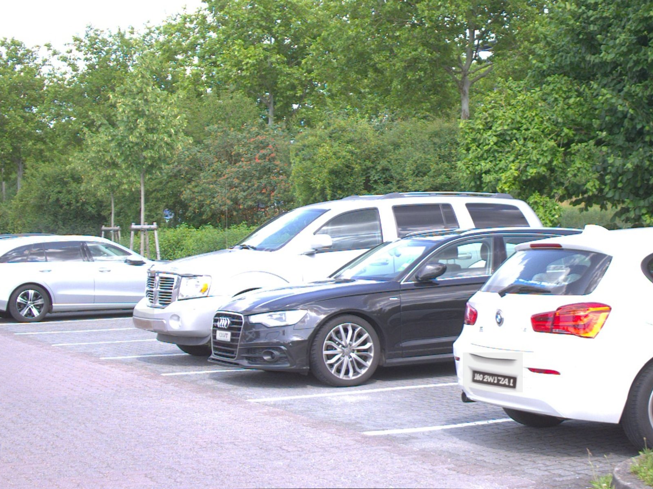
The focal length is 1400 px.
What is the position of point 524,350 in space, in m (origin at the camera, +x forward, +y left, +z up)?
(8.92, -1.27, -0.67)

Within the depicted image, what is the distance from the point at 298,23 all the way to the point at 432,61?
1369 centimetres

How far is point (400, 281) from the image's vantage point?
13.4 m

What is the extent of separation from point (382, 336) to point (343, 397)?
80 cm

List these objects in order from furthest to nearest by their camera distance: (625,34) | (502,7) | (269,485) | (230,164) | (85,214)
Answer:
(85,214) > (502,7) > (230,164) > (625,34) > (269,485)

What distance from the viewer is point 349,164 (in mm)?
31472

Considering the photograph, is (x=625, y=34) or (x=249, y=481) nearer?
(x=249, y=481)

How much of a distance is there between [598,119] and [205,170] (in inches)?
805

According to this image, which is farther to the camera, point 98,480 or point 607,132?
point 607,132

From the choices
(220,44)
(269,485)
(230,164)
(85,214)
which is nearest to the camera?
(269,485)

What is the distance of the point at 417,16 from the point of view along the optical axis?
4440cm

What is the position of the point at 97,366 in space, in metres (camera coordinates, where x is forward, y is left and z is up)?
(15.99, 2.62, -1.38)

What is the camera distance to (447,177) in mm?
30910

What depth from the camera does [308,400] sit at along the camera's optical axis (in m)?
12.5

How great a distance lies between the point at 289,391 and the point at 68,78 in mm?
59062

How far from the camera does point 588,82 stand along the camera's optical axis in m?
23.9

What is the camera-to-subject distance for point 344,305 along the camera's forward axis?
12972 mm

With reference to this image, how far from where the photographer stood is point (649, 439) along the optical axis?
28.1 feet

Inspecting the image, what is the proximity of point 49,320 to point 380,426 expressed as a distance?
45.4 ft

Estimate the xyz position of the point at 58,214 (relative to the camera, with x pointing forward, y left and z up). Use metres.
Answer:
(53.75, 10.29, 1.13)

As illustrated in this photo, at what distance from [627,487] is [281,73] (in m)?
50.9

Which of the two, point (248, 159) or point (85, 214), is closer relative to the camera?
point (248, 159)

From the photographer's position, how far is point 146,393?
13.2 m
